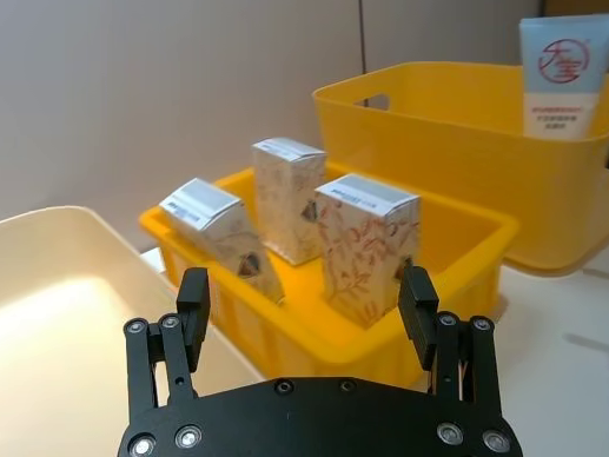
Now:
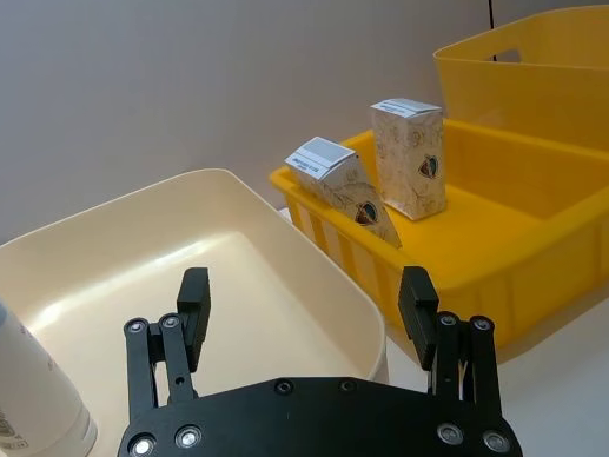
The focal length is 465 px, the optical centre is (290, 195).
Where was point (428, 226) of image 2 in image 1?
[309, 271]
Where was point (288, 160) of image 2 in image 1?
[163, 204]
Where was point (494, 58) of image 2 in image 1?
[366, 102]
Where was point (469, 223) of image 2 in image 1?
hidden
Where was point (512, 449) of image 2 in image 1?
on the gripper
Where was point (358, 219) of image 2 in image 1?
[241, 272]
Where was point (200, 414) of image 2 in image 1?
on the gripper
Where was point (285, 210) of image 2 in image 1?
[152, 256]
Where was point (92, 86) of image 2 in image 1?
out of view
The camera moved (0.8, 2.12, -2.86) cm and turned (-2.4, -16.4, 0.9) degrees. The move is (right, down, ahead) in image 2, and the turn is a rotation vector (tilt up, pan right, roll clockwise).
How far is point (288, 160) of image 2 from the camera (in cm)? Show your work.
In image 1: (163, 204)
Lens distortion: small
Without the rotation = (163, 204) rotated by (2.4, 16.4, -0.9) degrees = (299, 185)
Shift in y = 185 - 160 = 25 px
Pixels from centre = 185 - 195 = -10 px
Depth = (focal length * move down - pixels from centre * move ahead) / shift = (465 * 2.12 - (-10) * (-2.86)) / 25 = (985.8 - 28.6) / 25 = 957.2 / 25 = 38.3 cm
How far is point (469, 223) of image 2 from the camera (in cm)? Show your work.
In image 1: hidden, so can't triangulate
Depth ≈ 40.4 cm
